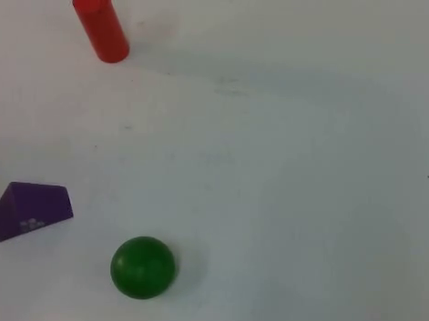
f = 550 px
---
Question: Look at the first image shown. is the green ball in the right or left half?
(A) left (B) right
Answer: A

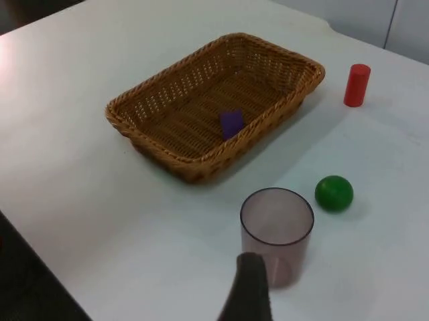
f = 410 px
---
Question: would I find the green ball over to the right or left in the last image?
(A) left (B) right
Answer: B

